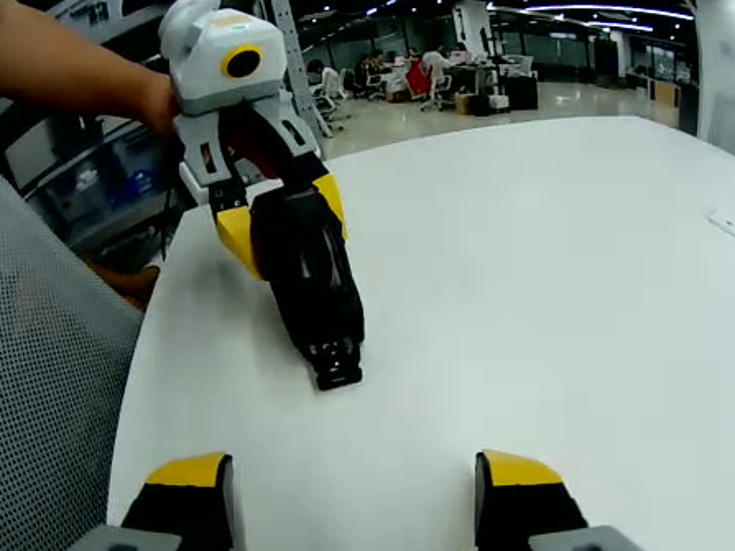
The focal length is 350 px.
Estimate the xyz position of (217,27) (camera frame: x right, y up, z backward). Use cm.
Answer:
(-9.0, 15.5, -15.9)

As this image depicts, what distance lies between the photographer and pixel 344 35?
490.2cm

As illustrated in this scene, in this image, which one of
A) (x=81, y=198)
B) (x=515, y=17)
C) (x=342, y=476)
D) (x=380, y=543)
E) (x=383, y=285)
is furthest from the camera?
(x=515, y=17)

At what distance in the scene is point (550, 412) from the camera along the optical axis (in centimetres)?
13.8

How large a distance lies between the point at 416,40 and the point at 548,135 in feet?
19.363

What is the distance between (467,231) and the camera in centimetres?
28.1

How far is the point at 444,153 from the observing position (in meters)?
0.470

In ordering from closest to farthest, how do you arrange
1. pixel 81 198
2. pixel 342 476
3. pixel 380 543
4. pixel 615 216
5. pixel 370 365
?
pixel 380 543 → pixel 342 476 → pixel 370 365 → pixel 615 216 → pixel 81 198

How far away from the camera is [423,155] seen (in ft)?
1.553

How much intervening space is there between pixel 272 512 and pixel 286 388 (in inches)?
2.78

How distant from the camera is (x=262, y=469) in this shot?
0.139 meters

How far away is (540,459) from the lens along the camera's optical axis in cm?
12.0

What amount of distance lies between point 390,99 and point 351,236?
17.253 feet

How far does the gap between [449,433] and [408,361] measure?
0.049 m

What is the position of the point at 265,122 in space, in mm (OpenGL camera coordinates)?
(-72, 111, -226)

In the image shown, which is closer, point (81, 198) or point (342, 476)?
point (342, 476)

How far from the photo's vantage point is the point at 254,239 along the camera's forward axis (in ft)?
0.660

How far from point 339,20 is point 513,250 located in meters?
6.275

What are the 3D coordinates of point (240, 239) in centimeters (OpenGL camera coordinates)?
(-7.7, 2.3, -20.2)

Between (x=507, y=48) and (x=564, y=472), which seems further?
(x=507, y=48)

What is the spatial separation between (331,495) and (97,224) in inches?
47.36

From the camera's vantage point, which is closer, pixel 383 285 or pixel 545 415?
pixel 545 415

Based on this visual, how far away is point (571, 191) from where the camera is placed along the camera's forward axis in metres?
0.319
